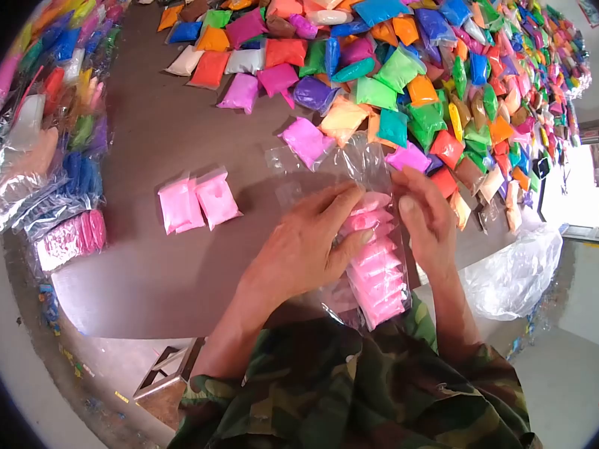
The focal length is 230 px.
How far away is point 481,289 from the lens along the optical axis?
16.91 inches

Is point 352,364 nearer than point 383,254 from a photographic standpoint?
Yes

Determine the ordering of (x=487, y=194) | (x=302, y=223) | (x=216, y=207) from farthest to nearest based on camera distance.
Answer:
1. (x=487, y=194)
2. (x=216, y=207)
3. (x=302, y=223)

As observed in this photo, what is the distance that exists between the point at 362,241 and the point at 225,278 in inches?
7.72

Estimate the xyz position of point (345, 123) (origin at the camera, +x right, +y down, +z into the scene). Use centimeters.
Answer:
(6.2, -14.1, 29.4)

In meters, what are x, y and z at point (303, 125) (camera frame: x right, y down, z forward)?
(0.004, -0.133, 0.288)

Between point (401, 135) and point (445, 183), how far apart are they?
0.394ft

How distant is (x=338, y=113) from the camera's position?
0.290m

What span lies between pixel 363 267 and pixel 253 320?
156mm

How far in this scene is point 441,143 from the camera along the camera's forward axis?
29.4 centimetres

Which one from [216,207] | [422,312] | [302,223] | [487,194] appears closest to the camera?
[302,223]

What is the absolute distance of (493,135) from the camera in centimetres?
28.8

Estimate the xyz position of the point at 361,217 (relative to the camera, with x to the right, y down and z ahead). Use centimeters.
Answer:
(7.8, -0.8, 28.6)

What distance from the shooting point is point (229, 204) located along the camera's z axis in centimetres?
29.2

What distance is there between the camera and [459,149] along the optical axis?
28.9 centimetres

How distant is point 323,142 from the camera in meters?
0.298

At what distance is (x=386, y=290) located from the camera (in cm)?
30.2

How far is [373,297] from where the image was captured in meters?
0.300

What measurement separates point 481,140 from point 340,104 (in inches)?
10.34

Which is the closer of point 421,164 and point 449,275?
point 449,275

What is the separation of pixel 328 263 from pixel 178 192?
0.208 meters

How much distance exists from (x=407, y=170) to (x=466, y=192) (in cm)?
19.5

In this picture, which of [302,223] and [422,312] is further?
[422,312]
